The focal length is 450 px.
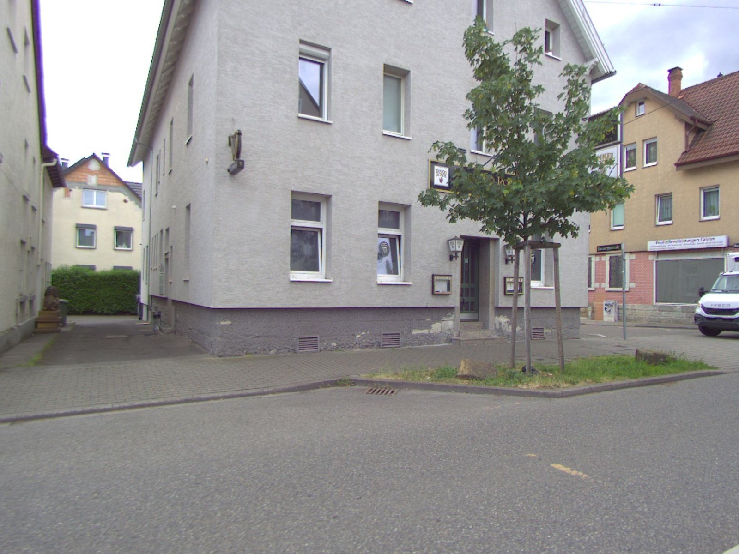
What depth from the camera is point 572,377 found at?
7.48m

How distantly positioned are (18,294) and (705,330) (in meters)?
22.1

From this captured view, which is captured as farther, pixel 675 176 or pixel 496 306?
pixel 675 176

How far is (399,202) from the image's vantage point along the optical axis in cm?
1111

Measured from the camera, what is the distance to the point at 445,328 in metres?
11.8

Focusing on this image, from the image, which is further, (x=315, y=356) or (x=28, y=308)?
(x=28, y=308)

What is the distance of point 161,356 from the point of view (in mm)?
8654

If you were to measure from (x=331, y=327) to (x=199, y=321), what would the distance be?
2.91 meters

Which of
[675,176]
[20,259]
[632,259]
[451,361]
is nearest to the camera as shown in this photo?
[451,361]

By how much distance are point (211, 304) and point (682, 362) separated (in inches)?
360

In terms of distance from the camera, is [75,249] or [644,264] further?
[75,249]

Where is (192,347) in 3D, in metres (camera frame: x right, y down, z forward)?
(-3.91, 1.51, 9.84)

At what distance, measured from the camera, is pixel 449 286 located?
462 inches

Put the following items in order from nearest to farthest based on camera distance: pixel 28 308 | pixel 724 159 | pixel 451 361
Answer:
pixel 451 361
pixel 28 308
pixel 724 159

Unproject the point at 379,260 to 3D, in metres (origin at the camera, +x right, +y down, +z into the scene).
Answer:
(0.24, -0.40, 11.06)

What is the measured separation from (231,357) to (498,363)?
509 cm

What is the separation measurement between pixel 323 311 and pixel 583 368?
518cm

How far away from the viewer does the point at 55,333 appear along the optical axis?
13.4m

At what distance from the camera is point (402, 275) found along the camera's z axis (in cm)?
1115

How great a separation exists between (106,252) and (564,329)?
32503 millimetres

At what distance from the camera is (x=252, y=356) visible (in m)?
8.86

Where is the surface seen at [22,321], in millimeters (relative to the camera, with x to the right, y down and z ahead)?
(-9871, 1215, 12458)

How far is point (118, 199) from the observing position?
112 feet
